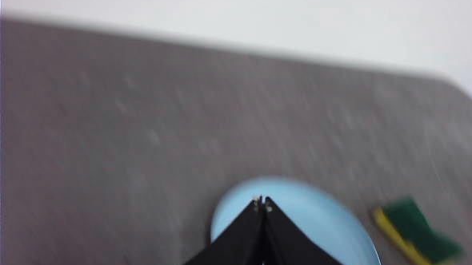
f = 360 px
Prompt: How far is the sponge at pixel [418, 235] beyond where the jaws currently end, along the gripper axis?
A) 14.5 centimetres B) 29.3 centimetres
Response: B

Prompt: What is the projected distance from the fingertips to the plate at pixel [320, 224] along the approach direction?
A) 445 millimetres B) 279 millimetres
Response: B

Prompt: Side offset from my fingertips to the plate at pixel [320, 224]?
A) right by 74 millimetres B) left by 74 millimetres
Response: A

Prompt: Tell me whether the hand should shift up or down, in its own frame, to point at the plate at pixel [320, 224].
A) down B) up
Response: A

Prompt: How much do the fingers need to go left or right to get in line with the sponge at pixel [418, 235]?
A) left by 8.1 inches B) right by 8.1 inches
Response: B

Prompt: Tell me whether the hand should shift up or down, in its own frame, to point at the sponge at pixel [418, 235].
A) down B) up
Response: A

